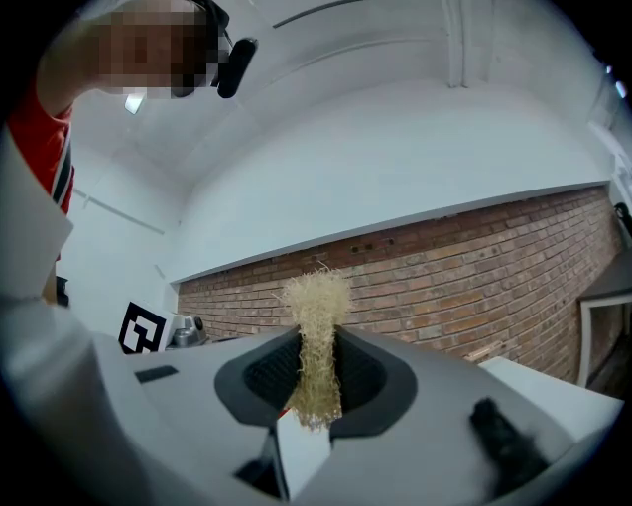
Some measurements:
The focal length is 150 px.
Question: For the log: distance between the scrubber at pixel x=316, y=303 and pixel x=423, y=196?
Answer: about 77.4 centimeters

Question: For the log: distance between pixel x=215, y=234 and pixel x=349, y=261?
Answer: about 121.1 centimeters

Question: For the log: distance between pixel x=216, y=172 and pixel x=216, y=161?
Answer: about 21.5 centimeters

Question: For the log: distance between pixel x=197, y=309 and pixel x=224, y=378?
Answer: about 183.8 centimeters

Question: From where this photo was taken, how far away is pixel x=224, y=378?
Answer: about 3.9 centimeters

Question: Tell me the distance from the viewpoint to the scrubber at pixel x=316, y=303.
Answer: about 10.0 centimeters

